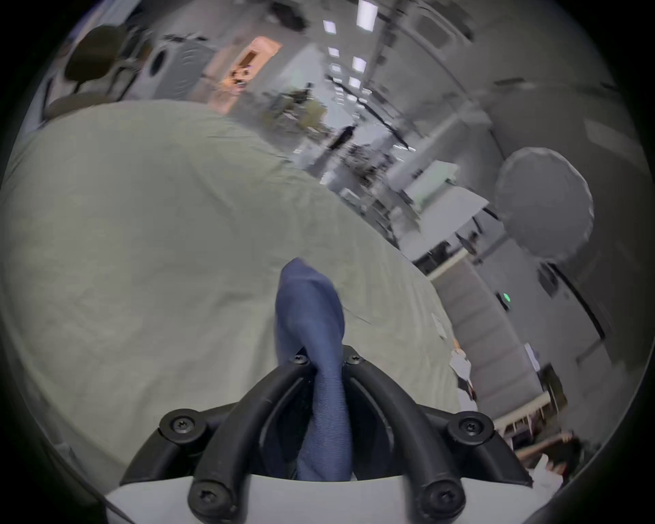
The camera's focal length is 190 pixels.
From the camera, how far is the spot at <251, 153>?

66.0 cm

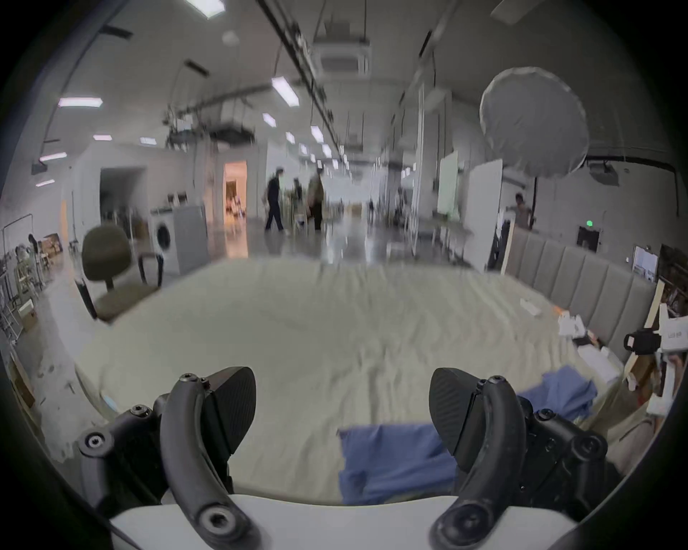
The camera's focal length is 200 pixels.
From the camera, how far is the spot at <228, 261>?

113.7 cm

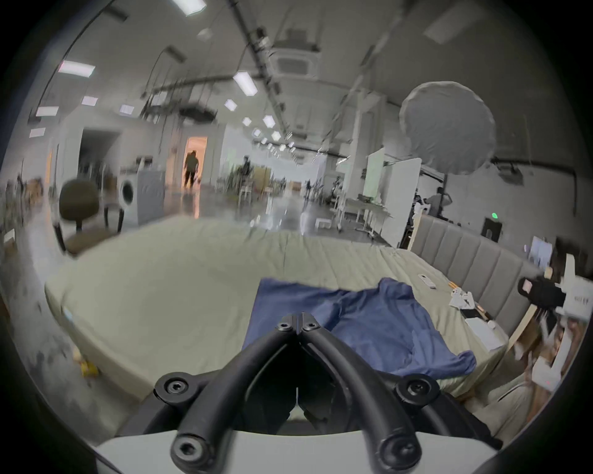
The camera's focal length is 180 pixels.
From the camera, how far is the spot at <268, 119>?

650.0 cm

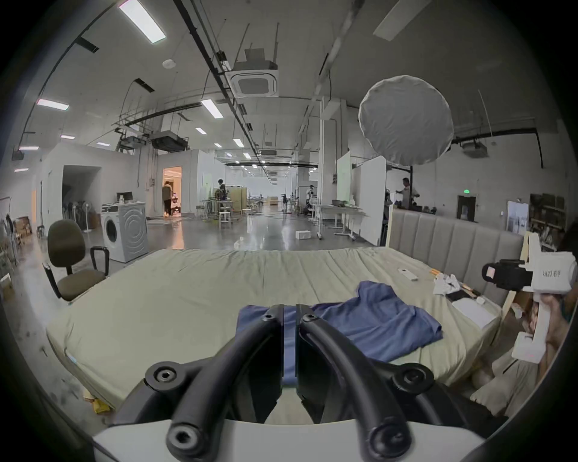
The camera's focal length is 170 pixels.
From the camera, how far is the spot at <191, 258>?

100.4 cm

